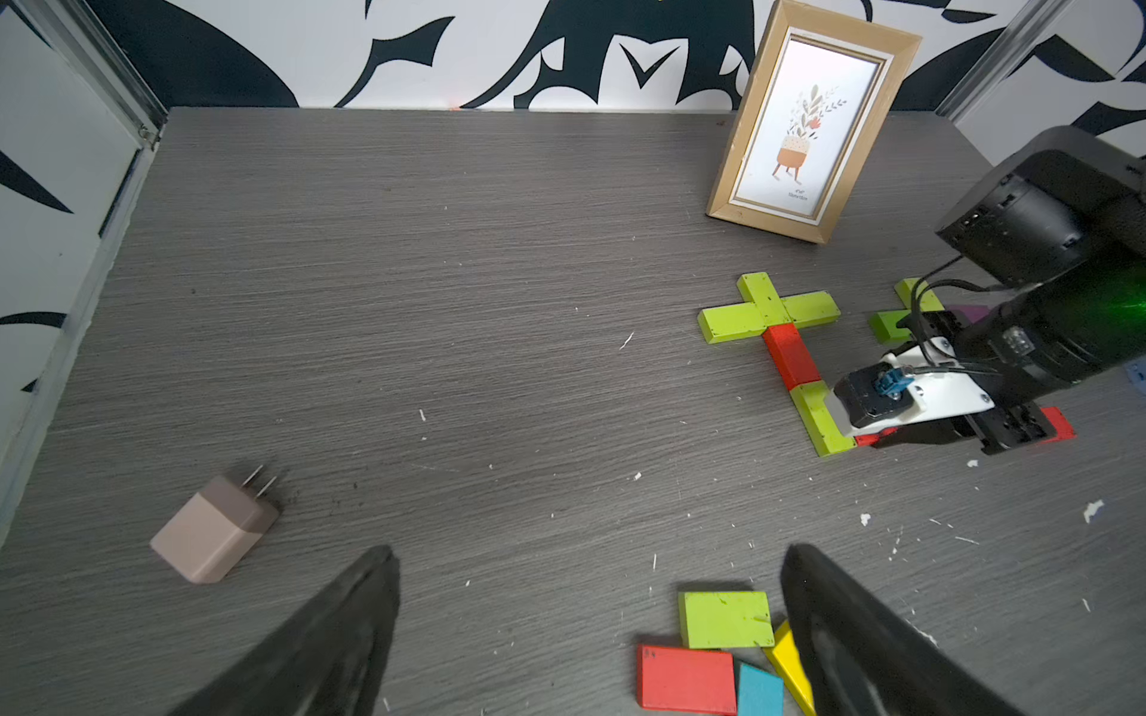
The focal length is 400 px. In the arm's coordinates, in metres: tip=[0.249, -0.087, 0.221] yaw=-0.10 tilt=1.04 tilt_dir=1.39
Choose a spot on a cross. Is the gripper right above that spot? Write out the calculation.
Cross: pixel (766, 306)
Going straight down, the gripper lands at: (539, 602)
Offset right in the image ≈ 0.210 m
Offset up in the image ≈ 0.236 m
Image right, in the arm's axes = (cos(yaw), sin(yaw)) = (cos(-0.10), sin(-0.10)) = (0.995, -0.100)
Image up, in the arm's axes = (-sin(yaw), cos(yaw)) = (0.100, 0.995)
Move = offset right * image right + offset up * image up = 0.210 * (0.995, -0.100) + 0.236 * (0.100, 0.995) = (0.233, 0.214) m
Goal = tip + move = (0.249, -0.087) + (0.233, 0.214) = (0.482, 0.127) m
Distance to move = sqrt(0.233^2 + 0.214^2) = 0.316 m
Lined up (within 0.02 m)? 0.316 >= 0.02, so no
